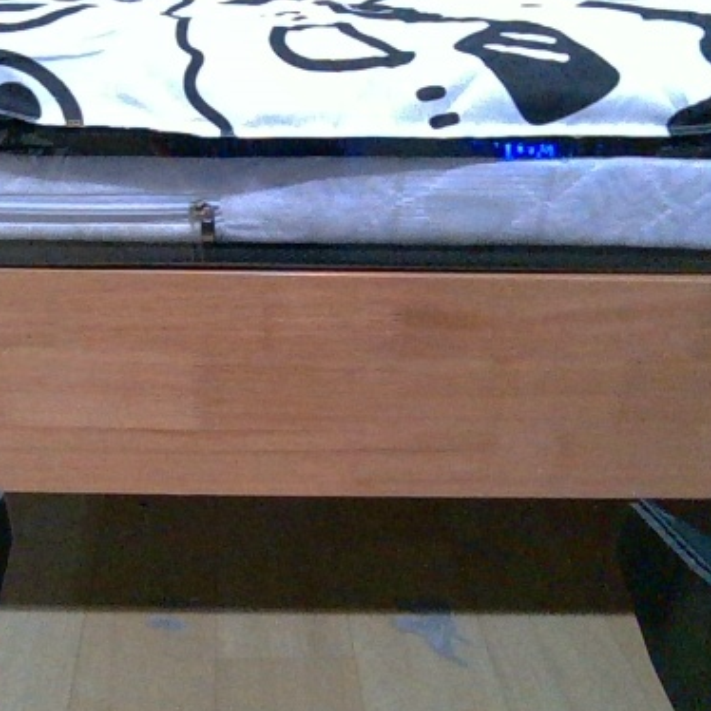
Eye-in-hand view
How far must you still advance to be level with the black-and-white patterned quilt located at (301,12)? Approximately 17.3 inches.
the depth at the white quilted mattress located at (434,204)? Approximately 15.7 inches.
Moving forward 7 inches along where it's aimed, does the hand stay short of the zipper located at (204,223)? Yes.
side-to-side offset of the zipper located at (204,223) from fingertips Left: 1.2 inches.
